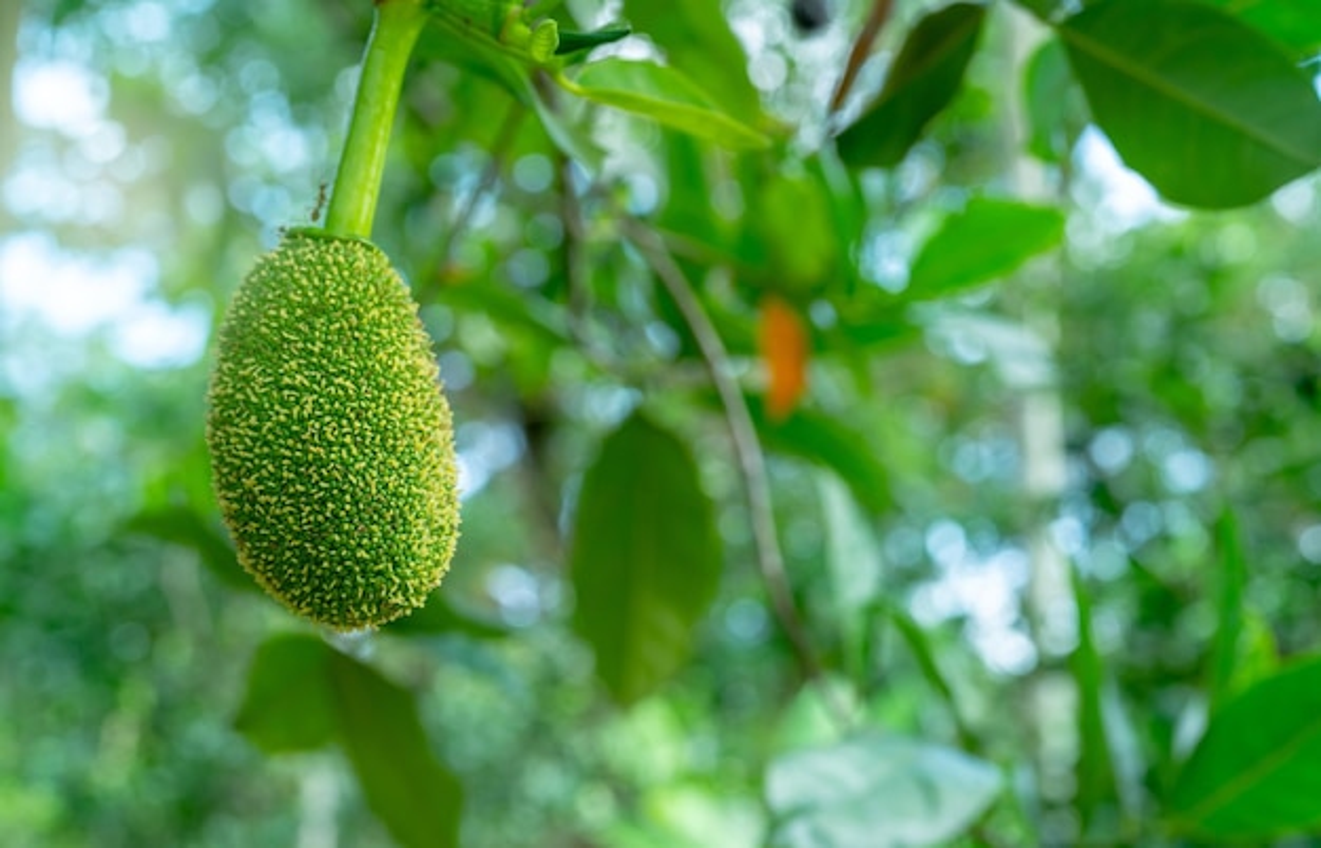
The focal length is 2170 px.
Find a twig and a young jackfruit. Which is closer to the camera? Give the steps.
Twig: at (748, 460), depth: about 107.6 cm
Young jackfruit: at (334, 433), depth: about 69.4 cm
Compare the depths: 69.4 < 107.6
Closer to the camera: young jackfruit
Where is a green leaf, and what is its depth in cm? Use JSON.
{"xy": [642, 557], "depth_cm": 118.3}
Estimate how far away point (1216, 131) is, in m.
0.827
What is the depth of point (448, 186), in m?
1.326
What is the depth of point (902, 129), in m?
0.907
